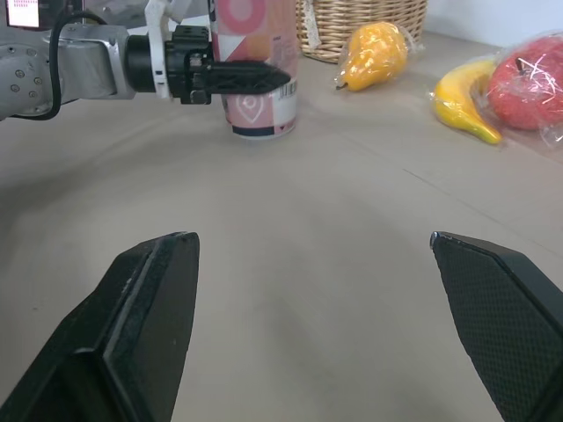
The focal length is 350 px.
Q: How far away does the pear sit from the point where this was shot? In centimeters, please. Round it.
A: It's 37cm away.
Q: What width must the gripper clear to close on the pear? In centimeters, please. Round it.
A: Roughly 7cm.
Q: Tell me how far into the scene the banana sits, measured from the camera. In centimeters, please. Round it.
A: Depth: 33cm.
